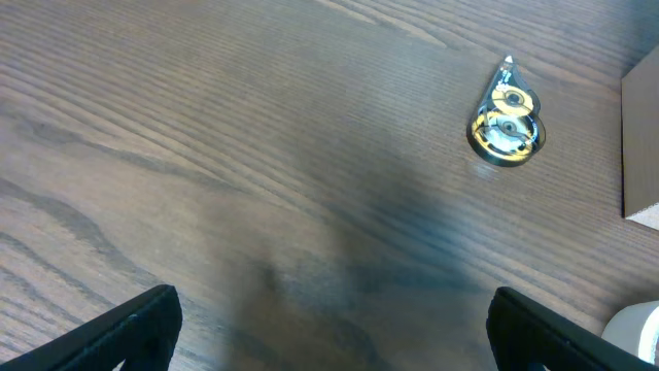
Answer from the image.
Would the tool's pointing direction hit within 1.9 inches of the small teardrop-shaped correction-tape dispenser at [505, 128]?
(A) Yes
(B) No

(B) No

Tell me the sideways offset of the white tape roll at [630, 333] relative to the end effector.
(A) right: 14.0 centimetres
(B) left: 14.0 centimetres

(A) right: 14.0 centimetres

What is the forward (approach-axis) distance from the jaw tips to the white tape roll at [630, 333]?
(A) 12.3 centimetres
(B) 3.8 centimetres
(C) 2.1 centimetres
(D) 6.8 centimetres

(B) 3.8 centimetres

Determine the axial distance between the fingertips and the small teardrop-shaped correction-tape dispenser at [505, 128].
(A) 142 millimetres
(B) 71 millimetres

(A) 142 millimetres

